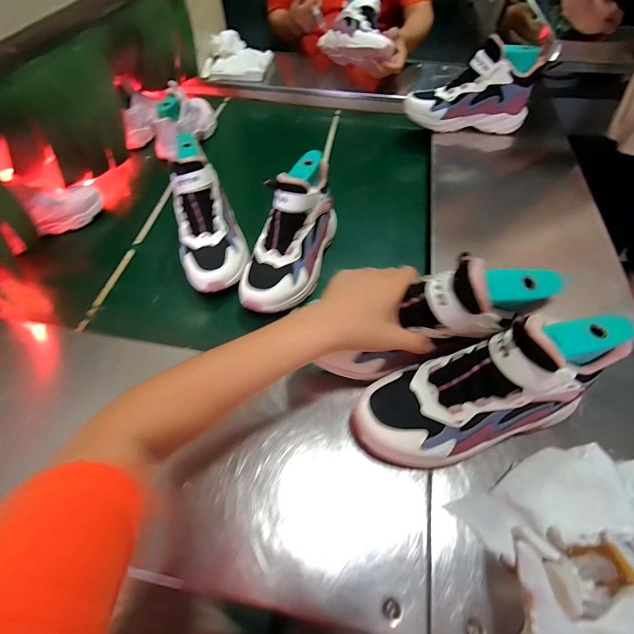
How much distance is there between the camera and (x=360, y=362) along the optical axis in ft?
1.22

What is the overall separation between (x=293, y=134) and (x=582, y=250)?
735 millimetres

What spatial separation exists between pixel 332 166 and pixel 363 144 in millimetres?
101

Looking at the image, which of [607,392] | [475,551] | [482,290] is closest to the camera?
[482,290]

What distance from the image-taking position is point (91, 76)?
0.57m

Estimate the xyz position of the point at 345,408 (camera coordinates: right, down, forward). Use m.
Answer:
(0.035, 0.112, 0.407)

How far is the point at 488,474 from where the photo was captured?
360 mm

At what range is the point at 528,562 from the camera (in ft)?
0.85

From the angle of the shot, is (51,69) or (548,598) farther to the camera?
(51,69)

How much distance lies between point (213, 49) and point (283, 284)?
0.83 m

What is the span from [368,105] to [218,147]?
0.50 meters

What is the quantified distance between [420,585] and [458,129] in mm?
828

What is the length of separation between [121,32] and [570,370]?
892mm

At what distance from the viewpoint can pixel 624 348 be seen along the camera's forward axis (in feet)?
1.00

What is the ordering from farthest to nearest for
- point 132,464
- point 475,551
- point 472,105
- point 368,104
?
point 368,104 → point 472,105 → point 475,551 → point 132,464

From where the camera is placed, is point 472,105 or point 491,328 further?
point 472,105

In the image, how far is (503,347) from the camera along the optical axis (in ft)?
0.97

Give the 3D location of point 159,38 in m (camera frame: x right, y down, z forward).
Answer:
(-0.347, -0.614, 0.736)

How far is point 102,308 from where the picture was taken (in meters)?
0.53

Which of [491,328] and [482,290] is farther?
[491,328]

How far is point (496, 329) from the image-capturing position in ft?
1.09

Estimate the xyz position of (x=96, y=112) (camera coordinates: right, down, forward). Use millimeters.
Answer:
(-395, -365, 598)

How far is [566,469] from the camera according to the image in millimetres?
335
